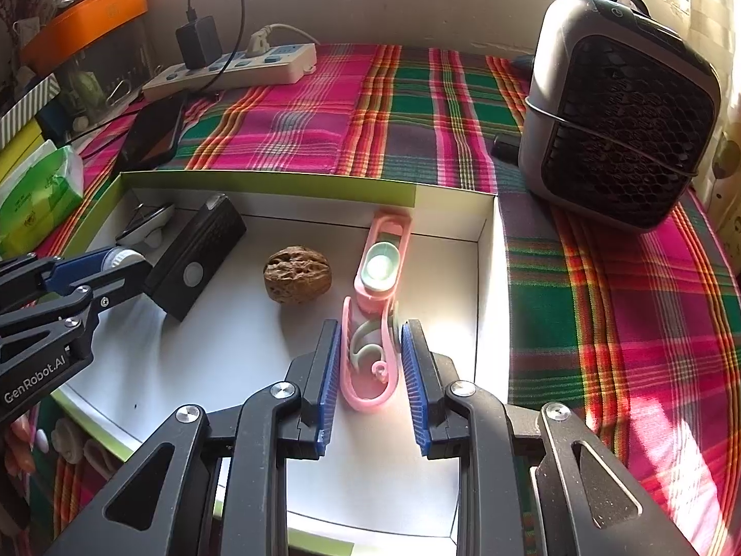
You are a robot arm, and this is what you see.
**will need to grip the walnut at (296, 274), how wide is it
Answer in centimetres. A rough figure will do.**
Something like 3 centimetres.

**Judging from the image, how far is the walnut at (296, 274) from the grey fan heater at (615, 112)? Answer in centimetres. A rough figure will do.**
Looks like 17 centimetres.

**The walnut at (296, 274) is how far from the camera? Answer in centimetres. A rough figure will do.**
That's 13 centimetres.

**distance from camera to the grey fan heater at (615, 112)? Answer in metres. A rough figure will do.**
I'd say 0.11 metres.

